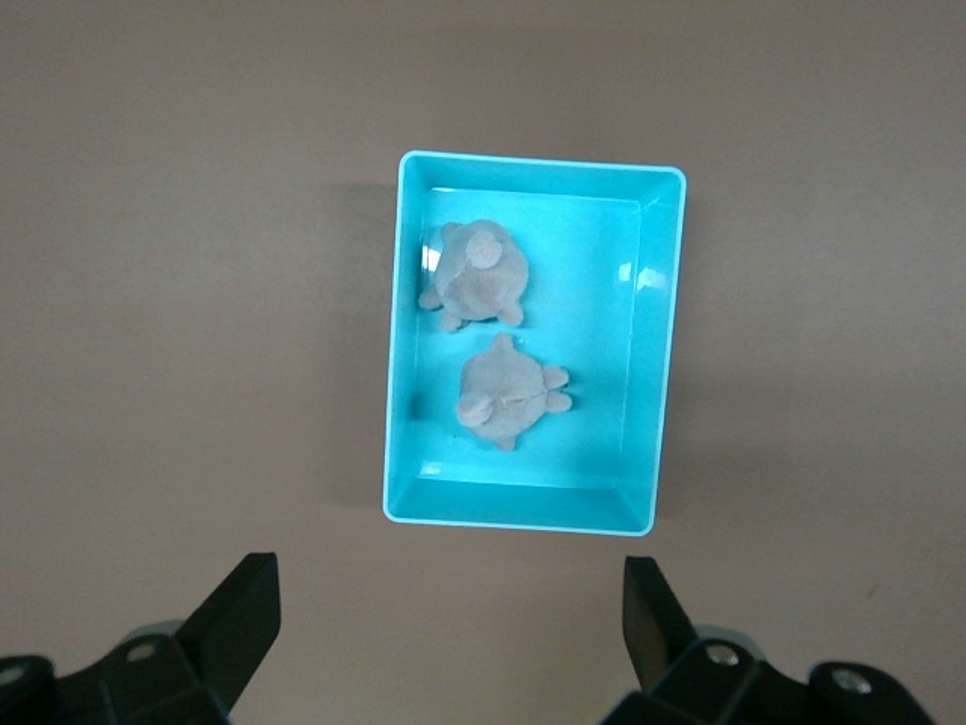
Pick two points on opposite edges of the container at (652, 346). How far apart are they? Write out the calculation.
Actual size ≈ 32.3 cm
Edges: (521, 527), (544, 160)
Size in the image = √((544 - 521)² + (527 - 160)²) = 368 px
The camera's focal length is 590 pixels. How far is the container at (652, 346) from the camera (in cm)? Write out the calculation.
Depth = focal length × actual size / size in the image = 590 × 32.3 / 368 = 51.8 cm
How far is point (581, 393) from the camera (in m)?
0.61
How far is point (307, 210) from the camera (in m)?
0.59
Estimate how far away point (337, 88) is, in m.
0.58
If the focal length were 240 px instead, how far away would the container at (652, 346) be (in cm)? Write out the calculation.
Depth = focal length × actual size / size in the image = 240 × 32.3 / 368 = 21.1 cm
